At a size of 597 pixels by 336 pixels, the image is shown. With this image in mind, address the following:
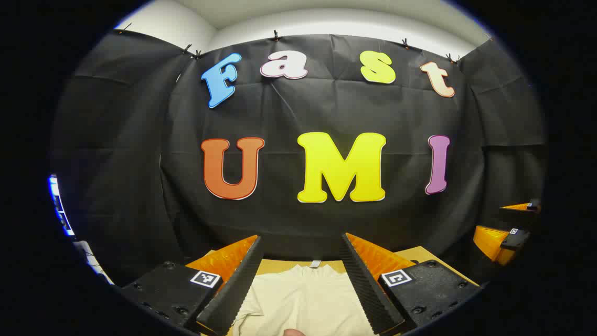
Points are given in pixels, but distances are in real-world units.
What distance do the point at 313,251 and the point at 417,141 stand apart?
2.285ft

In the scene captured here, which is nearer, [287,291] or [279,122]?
[287,291]

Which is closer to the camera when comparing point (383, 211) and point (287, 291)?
point (287, 291)

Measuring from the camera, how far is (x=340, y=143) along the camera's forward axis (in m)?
0.601

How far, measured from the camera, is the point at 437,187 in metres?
0.562

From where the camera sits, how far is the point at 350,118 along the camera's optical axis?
1.979 feet

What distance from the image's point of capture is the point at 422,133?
578 millimetres

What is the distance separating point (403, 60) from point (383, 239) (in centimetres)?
106.6

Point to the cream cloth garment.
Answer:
(306, 303)

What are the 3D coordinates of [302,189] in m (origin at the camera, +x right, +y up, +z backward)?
(0.016, -0.091, -0.612)

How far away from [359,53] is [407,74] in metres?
0.285

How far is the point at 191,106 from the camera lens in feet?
2.177

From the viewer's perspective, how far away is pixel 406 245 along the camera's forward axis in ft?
1.959

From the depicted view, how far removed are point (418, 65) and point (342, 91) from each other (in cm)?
59.0

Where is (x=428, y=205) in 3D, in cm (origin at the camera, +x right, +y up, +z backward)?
(58.5, -19.0, -57.3)

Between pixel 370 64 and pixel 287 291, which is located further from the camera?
pixel 370 64

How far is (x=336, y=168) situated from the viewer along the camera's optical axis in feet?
1.963

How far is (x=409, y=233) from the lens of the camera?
1.941 ft
